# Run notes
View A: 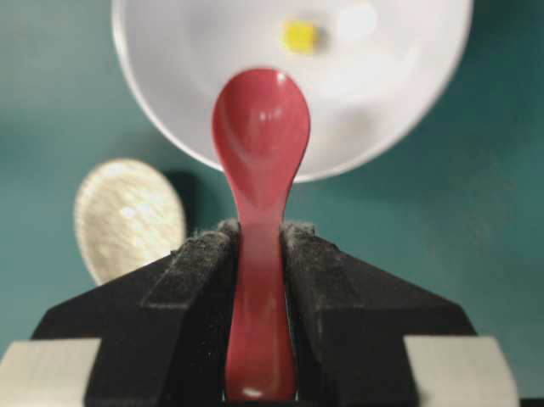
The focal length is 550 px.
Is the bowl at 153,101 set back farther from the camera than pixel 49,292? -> No
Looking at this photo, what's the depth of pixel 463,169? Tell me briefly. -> From where the picture was taken, pixel 463,169 is about 0.291 metres away.
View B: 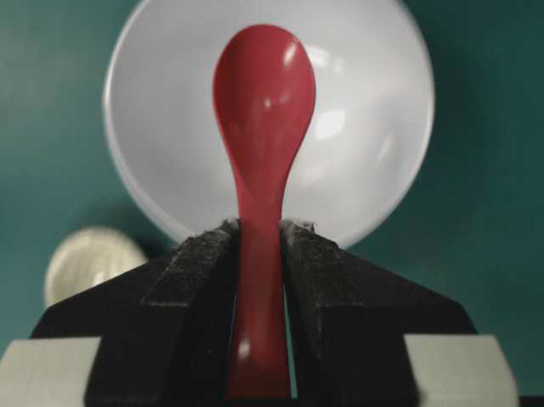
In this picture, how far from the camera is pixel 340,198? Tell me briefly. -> The range from the camera to pixel 340,198 is 0.295 metres.
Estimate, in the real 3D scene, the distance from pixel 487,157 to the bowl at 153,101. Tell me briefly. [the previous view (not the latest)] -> Pixel 487,157 and the bowl at 153,101 are 0.172 metres apart.
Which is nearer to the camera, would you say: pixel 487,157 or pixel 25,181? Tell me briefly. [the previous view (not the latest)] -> In the depth comparison of pixel 487,157 and pixel 25,181, the closer one is pixel 487,157.
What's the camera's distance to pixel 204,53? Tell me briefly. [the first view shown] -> Relative to the camera, pixel 204,53 sits at a depth of 0.284 metres.
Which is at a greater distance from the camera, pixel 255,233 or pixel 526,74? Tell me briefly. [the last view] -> Of pixel 255,233 and pixel 526,74, the camera is farther from pixel 526,74.
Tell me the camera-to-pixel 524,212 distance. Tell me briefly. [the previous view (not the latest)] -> The range from the camera to pixel 524,212 is 0.288 metres.
